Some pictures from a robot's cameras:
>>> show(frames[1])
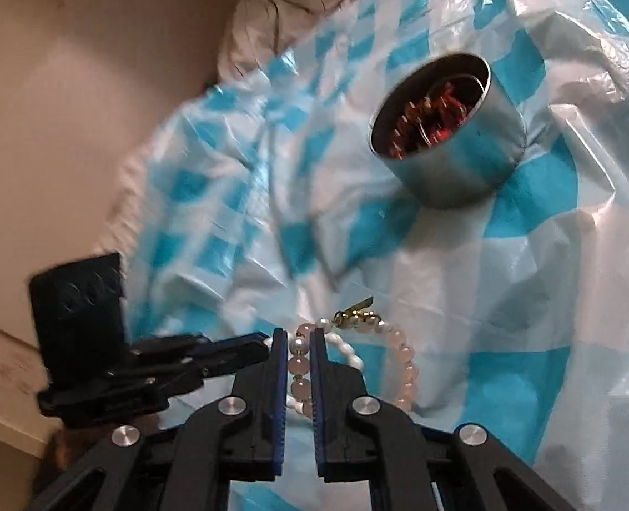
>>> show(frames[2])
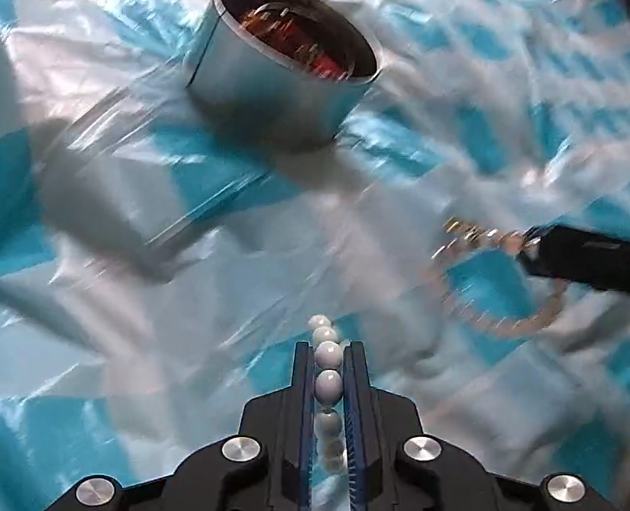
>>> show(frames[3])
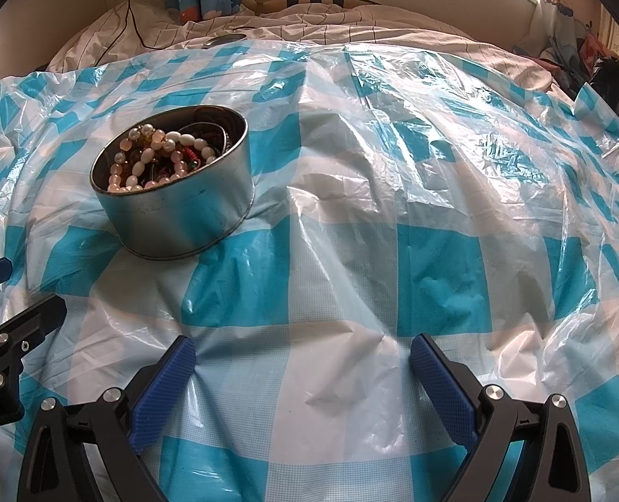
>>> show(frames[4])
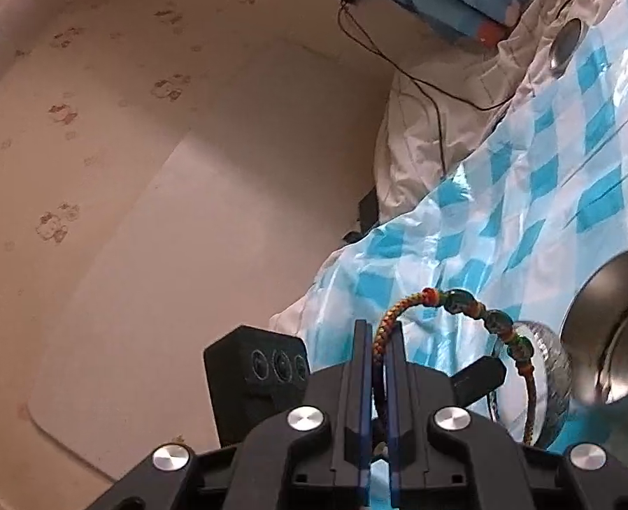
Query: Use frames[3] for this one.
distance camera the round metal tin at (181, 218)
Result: roughly 0.116 m
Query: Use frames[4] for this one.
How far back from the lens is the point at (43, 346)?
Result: roughly 0.837 m
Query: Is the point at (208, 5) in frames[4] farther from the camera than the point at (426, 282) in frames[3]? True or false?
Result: true
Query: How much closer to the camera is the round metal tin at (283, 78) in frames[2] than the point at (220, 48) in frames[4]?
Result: 1.052 m
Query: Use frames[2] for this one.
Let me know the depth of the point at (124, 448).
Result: roughly 0.126 m
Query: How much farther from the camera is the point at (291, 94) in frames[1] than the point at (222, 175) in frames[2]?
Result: 0.376 m
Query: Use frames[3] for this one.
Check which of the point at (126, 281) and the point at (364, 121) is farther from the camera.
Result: the point at (364, 121)
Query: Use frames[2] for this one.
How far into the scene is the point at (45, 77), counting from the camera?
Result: roughly 0.163 m
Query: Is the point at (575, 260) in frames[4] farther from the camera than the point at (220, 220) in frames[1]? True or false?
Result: false
